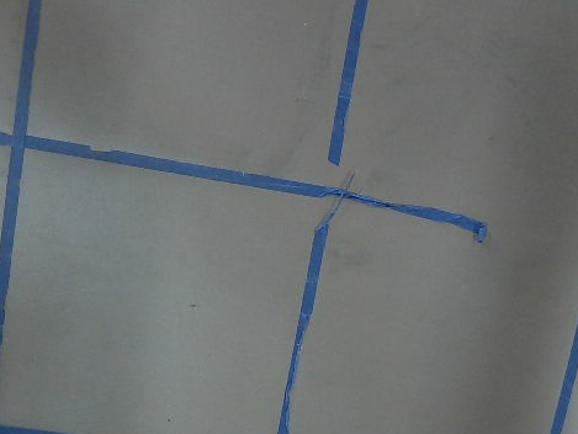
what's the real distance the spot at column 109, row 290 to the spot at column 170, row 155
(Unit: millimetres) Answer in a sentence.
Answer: I'd say 119 mm.
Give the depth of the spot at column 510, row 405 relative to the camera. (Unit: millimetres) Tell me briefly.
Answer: Estimated at 484 mm.
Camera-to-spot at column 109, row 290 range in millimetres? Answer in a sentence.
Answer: It's about 464 mm away.
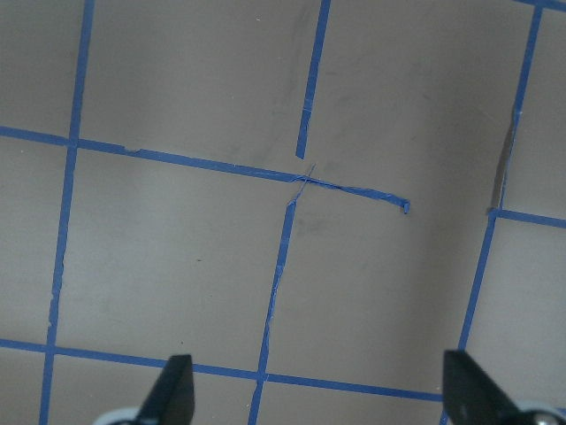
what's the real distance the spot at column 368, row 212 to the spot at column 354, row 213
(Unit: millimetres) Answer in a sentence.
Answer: I'd say 17 mm.
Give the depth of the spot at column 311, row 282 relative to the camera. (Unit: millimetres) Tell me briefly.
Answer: Estimated at 479 mm.
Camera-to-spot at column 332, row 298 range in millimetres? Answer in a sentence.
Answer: It's about 483 mm away.
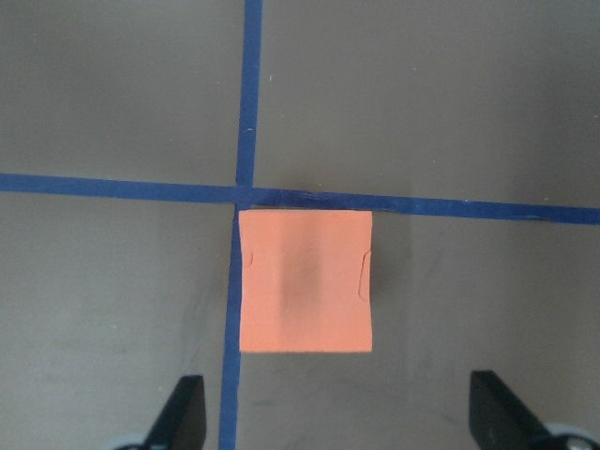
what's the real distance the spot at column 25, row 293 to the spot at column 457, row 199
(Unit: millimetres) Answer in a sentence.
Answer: I'd say 252 mm.
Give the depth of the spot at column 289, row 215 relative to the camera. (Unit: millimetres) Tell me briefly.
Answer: Estimated at 192 mm.
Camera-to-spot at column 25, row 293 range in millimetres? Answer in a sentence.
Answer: It's about 245 mm away.
